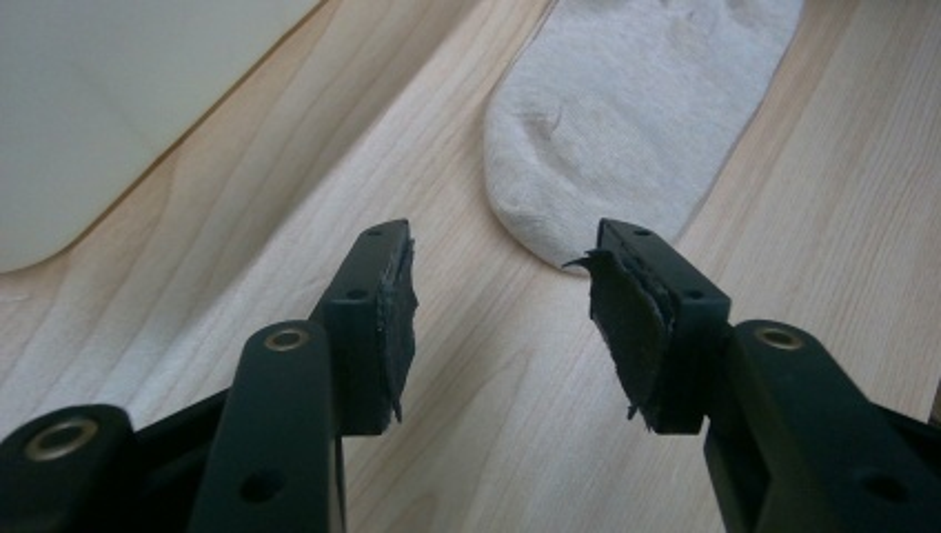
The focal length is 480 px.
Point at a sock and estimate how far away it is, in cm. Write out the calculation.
Position in the image: (629, 94)
Edge pixels: (529, 46), (723, 160)
Apparent size = √((723 − 529)² + (160 − 46)²) = 225 px
Real size ≈ 8.3 cm
Depth = focal length × real size ÷ apparent size = 480 × 8.3 ÷ 225 = 17.7 cm
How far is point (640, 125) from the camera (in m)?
0.17
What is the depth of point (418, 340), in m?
0.14
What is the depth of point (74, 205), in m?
0.12
